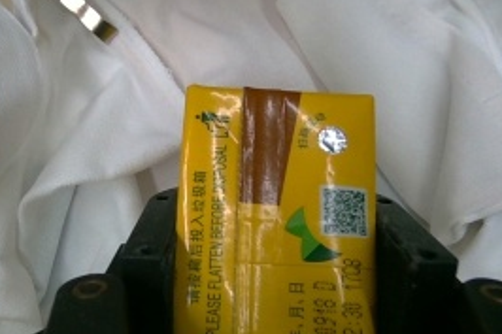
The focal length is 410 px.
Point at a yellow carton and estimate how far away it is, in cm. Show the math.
Pixel: (274, 297)
Edges: (178, 250), (372, 250)
Size in pixels = 372 - 178 = 194 px
Real size ~ 3.8 cm
Depth = focal length * real size / size in pixels = 410 * 3.8 / 194 = 8.0 cm
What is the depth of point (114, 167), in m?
0.159
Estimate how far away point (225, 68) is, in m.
0.176
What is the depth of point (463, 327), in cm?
6.3
